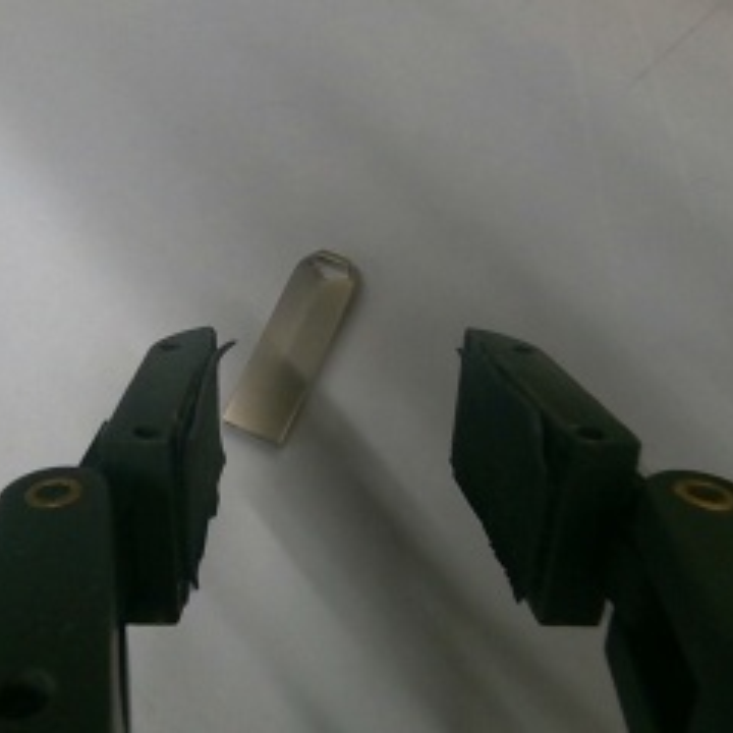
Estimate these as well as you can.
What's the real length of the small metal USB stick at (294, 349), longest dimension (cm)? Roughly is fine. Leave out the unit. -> 4
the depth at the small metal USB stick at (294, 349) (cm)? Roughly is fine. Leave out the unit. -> 13
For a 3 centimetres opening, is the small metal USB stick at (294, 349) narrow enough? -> Yes
